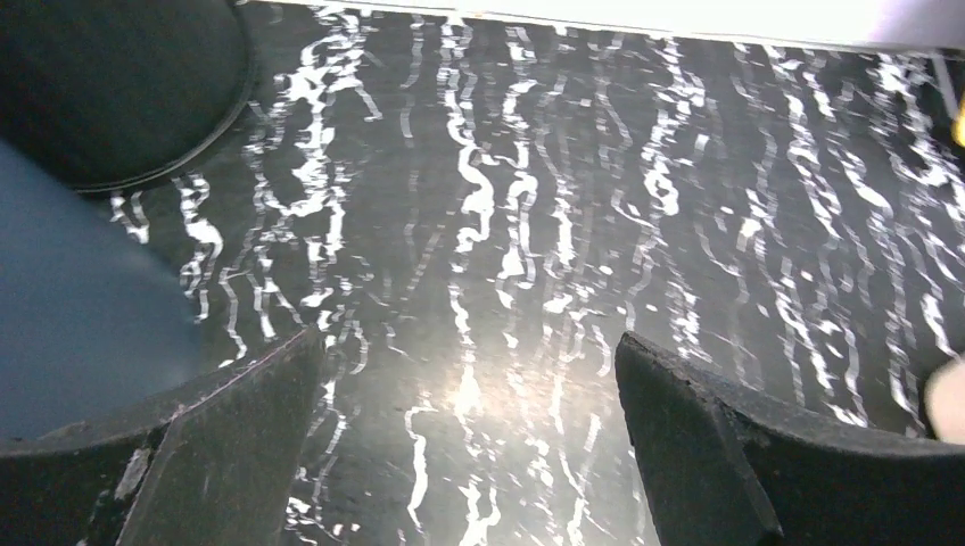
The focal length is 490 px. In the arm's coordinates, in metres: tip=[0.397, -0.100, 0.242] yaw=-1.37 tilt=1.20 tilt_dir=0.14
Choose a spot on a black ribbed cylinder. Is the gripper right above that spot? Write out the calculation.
Black ribbed cylinder: at (125, 71)
Where the gripper would land: (427, 400)
Gap right in the image ≈ -0.203 m
Gap up in the image ≈ 0.191 m
Image right, in the arm's axes = (cos(yaw), sin(yaw)) = (cos(-1.37), sin(-1.37)) = (0.199, -0.980)
Image up, in the arm's axes = (-sin(yaw), cos(yaw)) = (0.980, 0.199)
Move = gap right × image right + gap up × image up = -0.203 × (0.199, -0.980) + 0.191 × (0.980, 0.199) = (0.147, 0.237) m
Target = tip + move = (0.397, -0.100) + (0.147, 0.237) = (0.544, 0.137) m
Distance to move = √(0.147² + 0.237²) = 0.279 m
Lined up (within 0.02 m)? 0.279 ≥ 0.02, so no
